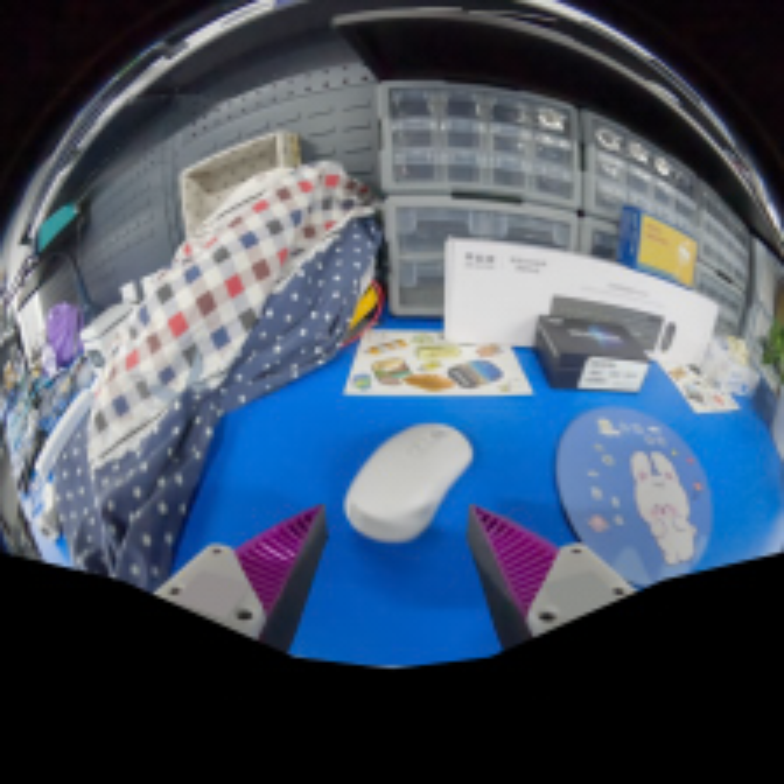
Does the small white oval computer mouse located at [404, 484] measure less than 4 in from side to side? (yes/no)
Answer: yes
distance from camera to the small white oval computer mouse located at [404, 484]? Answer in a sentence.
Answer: In this image, the depth of the small white oval computer mouse located at [404, 484] is roughly 20.9 cm.
